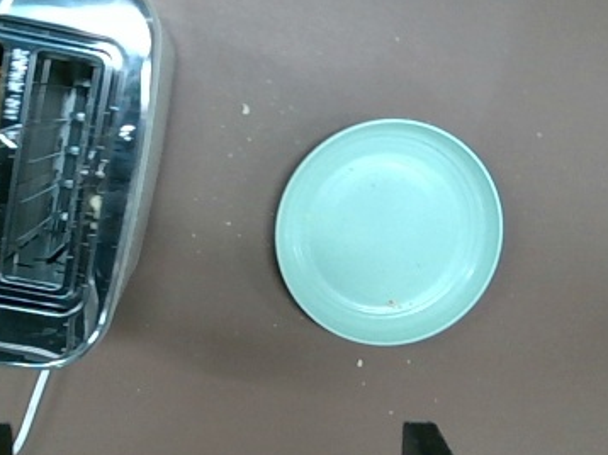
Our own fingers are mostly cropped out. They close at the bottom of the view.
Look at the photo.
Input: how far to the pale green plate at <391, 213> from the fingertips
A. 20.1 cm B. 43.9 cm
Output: B.
